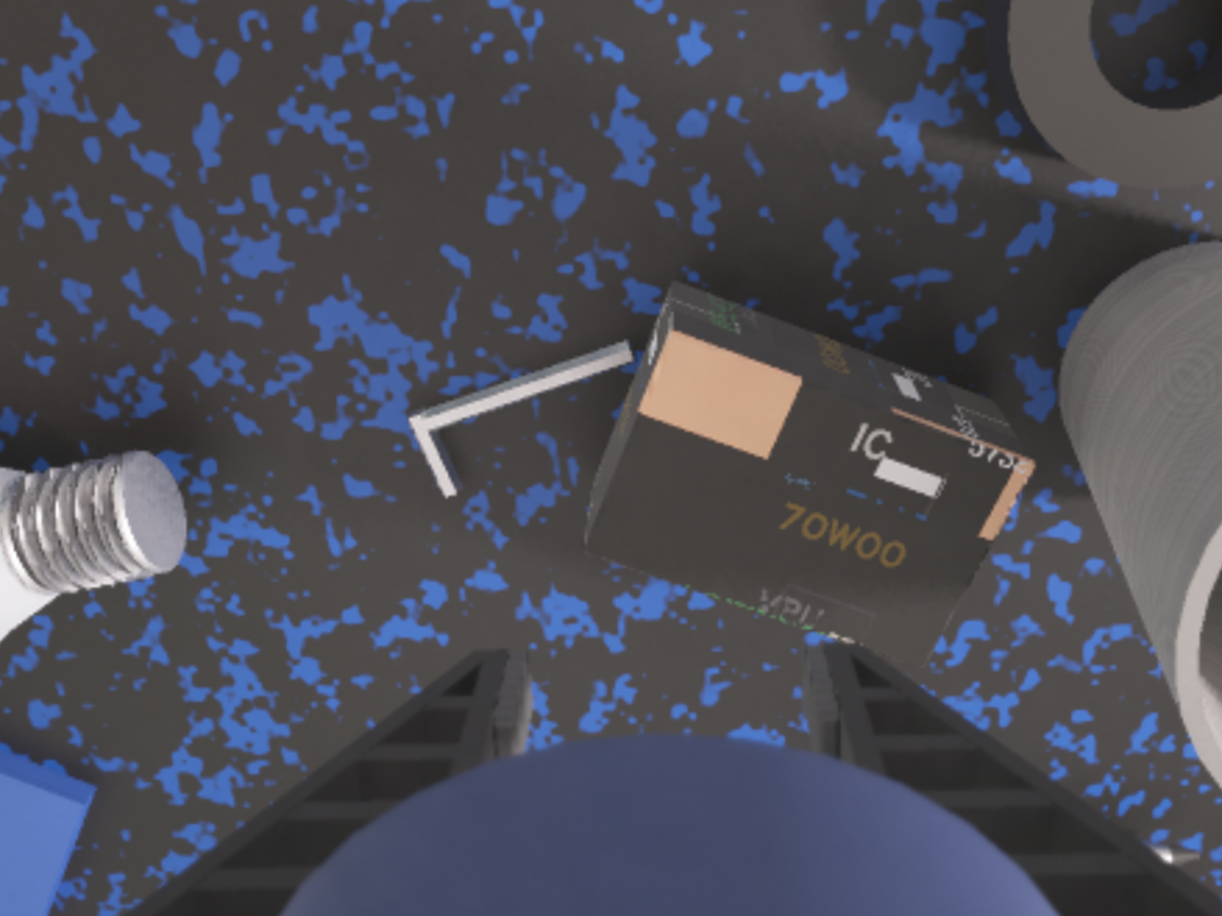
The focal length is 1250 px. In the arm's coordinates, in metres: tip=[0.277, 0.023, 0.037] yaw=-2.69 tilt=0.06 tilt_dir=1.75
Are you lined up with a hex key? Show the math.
Hex key: at (499, 399)
Going straight down, the gripper lands at: (672, 424)
Error right in the image ≈ -0.036 m
Error up in the image ≈ -0.006 m, after correcting for the viewing angle (in raw pixels, the point is above the landing spot)
Image right, in the arm's axes = (cos(yaw), sin(yaw)) = (cos(-2.69), sin(-2.69)) = (-0.900, -0.436)
Image up, in the arm's axes = (-sin(yaw), cos(yaw)) = (0.436, -0.900)
Move = error right × image right + error up × image up = -0.036 × (-0.900, -0.436) + (-0.006) × (0.436, -0.900) = (0.030, 0.021) m
New position = tip + move = (0.277, 0.023) + (0.030, 0.021) = (0.307, 0.044) m
Length of the move = √(0.030² + 0.021²) = 0.037 m
Lined up (within 0.02 m)? 0.037 ≥ 0.02, so no
